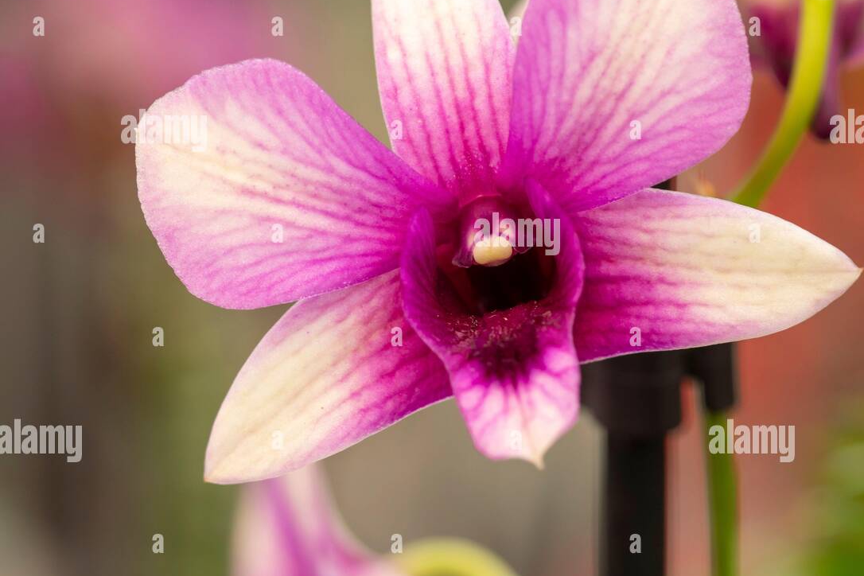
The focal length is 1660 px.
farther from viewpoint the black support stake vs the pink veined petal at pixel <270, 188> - the black support stake
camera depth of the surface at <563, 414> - 13.2 centimeters
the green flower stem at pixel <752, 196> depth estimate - 15.4 centimeters
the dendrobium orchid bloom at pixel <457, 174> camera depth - 14.7 centimeters
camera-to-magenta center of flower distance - 14.2 centimeters
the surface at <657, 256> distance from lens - 14.4 centimeters
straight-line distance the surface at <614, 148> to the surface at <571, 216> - 0.7 centimeters
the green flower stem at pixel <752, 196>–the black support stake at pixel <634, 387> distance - 2.4 centimeters
